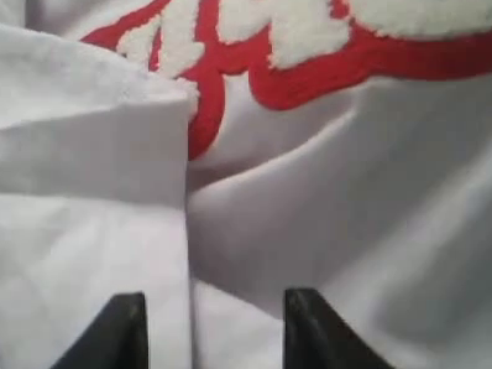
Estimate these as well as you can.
Relative to where the gripper currently aims, the white T-shirt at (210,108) lies 2 mm left and 27 mm up.
The white T-shirt lies at roughly 190 mm from the camera.
